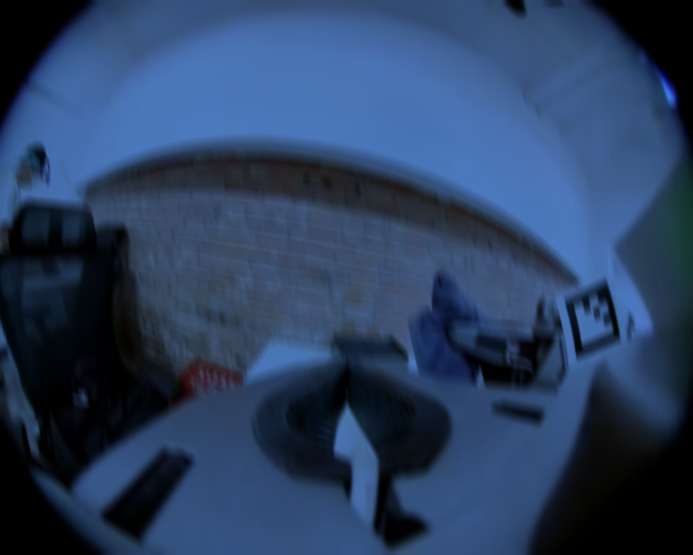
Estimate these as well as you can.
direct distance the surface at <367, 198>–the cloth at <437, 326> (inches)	21.0
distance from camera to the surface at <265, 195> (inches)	21.4
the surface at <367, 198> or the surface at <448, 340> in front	surface at <448, 340>
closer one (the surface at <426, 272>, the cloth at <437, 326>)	cloth at <437, 326>
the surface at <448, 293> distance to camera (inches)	7.1
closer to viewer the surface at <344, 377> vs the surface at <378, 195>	surface at <344, 377>
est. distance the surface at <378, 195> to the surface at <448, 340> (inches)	22.2
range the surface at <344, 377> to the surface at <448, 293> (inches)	6.2
